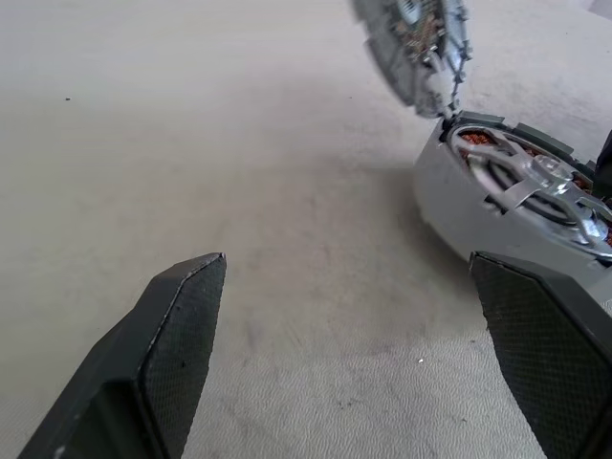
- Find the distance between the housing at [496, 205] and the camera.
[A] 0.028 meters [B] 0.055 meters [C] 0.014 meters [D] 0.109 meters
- [D] 0.109 meters
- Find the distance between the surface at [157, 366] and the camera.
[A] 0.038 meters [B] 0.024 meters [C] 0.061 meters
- [C] 0.061 meters
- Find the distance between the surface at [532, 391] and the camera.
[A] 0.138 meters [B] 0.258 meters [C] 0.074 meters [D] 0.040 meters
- [C] 0.074 meters
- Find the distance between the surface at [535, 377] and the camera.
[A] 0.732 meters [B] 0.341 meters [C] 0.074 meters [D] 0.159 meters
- [C] 0.074 meters
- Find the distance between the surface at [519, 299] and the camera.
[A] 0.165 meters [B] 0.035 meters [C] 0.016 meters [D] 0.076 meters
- [D] 0.076 meters
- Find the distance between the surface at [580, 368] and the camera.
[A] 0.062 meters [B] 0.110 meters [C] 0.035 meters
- [A] 0.062 meters
